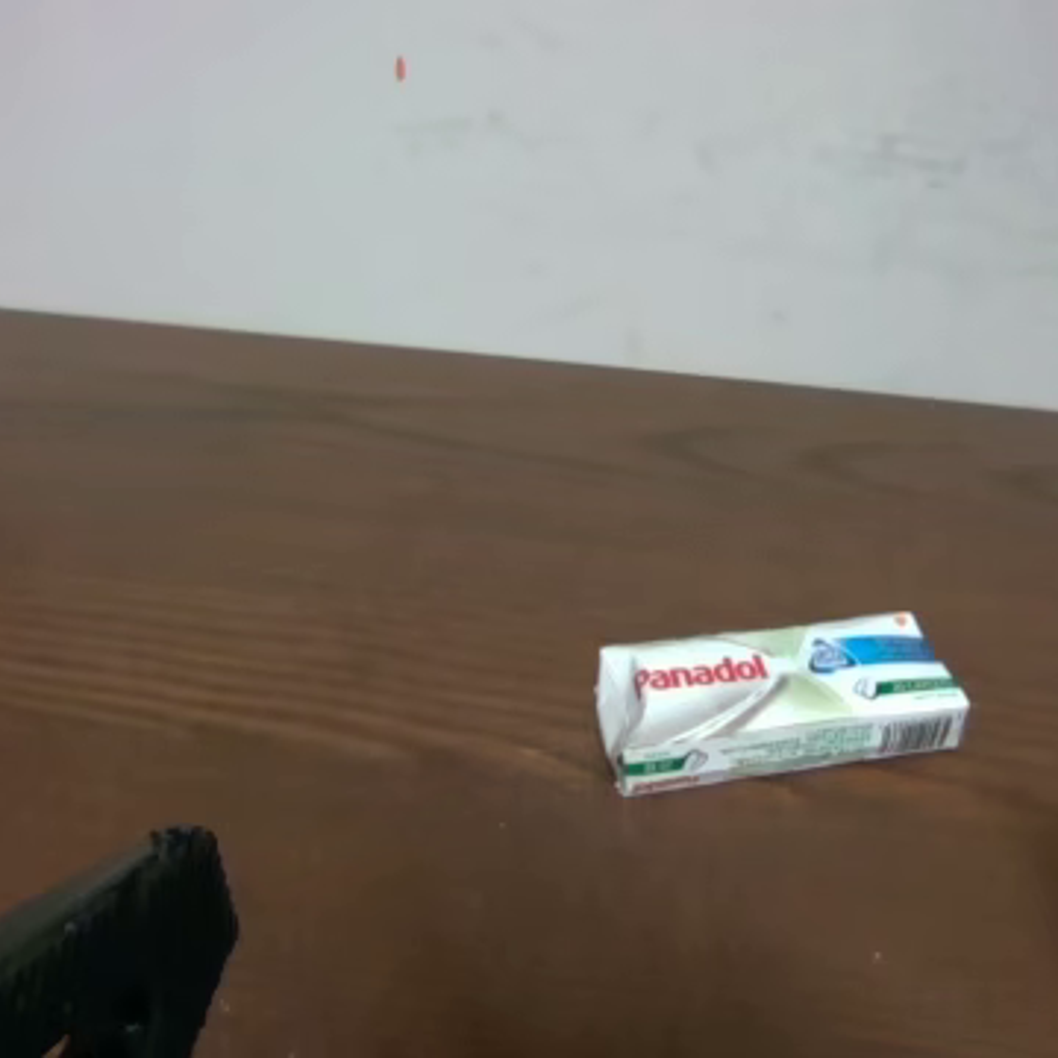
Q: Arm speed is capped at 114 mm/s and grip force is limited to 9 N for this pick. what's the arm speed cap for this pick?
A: The arm speed is capped at 114 mm/s.
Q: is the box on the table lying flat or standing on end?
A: It's lying flat on the table.
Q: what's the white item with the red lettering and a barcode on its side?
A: It's a box of Panadol.
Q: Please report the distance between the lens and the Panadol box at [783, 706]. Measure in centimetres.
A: 31.6 cm
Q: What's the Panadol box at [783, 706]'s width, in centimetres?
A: 5.0 cm
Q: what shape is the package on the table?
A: a rectangular box
